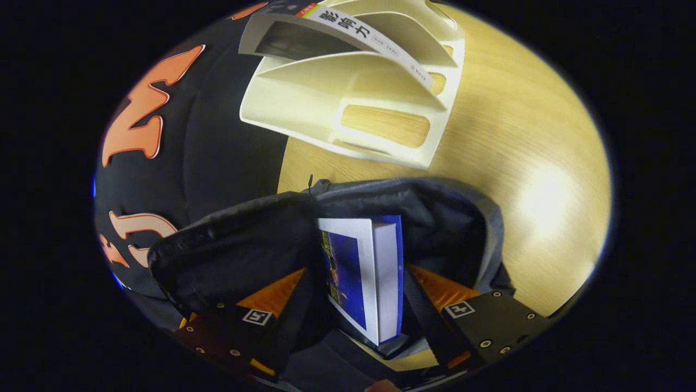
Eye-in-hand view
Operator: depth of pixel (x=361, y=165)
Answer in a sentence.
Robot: The range from the camera to pixel (x=361, y=165) is 28.1 cm.
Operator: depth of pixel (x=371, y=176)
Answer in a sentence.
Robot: The range from the camera to pixel (x=371, y=176) is 26.8 cm.
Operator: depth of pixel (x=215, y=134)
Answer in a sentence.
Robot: The range from the camera to pixel (x=215, y=134) is 31.9 cm.
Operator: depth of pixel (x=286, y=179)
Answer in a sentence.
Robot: The range from the camera to pixel (x=286, y=179) is 52.5 cm.
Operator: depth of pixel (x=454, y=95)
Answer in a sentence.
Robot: The range from the camera to pixel (x=454, y=95) is 14.3 cm.
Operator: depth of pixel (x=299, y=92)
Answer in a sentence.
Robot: The range from the camera to pixel (x=299, y=92) is 23.2 cm.
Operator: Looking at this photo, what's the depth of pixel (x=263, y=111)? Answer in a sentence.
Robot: The depth of pixel (x=263, y=111) is 21.2 cm.
